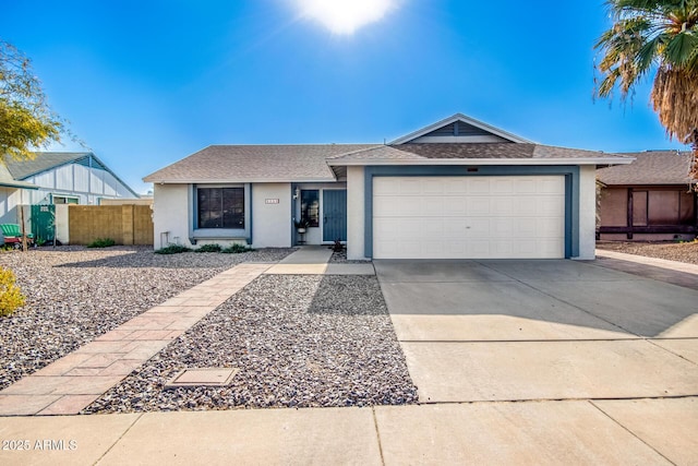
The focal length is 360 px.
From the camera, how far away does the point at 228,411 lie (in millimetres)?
2709

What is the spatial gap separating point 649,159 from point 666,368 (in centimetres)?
2019

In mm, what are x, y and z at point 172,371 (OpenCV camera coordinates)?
(-1644, 1293, 3375)

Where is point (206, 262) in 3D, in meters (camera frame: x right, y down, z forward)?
(-4.17, 0.86, 10.59)

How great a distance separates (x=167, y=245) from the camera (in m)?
13.9

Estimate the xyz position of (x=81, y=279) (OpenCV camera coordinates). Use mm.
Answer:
(-5778, 1012, 7805)

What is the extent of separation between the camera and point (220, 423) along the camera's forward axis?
2.55 m

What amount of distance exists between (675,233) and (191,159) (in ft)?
72.0

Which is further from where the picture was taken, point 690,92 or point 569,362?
point 690,92

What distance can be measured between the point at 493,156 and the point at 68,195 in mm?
25736

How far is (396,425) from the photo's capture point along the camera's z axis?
2.55 m

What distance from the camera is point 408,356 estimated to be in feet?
12.3

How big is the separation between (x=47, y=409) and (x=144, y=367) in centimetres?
80

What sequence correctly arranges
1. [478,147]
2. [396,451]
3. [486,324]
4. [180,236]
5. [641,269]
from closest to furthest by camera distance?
[396,451]
[486,324]
[641,269]
[478,147]
[180,236]

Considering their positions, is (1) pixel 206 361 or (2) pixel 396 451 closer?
(2) pixel 396 451

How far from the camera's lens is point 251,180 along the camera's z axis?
13.6 metres

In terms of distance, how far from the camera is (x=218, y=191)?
1392 cm

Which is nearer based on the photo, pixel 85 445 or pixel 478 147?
pixel 85 445

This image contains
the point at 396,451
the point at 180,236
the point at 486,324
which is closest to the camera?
the point at 396,451

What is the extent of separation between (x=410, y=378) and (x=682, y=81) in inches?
500

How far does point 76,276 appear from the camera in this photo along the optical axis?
821 cm

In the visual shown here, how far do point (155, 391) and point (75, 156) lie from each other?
28.0 m

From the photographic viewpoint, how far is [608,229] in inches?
664
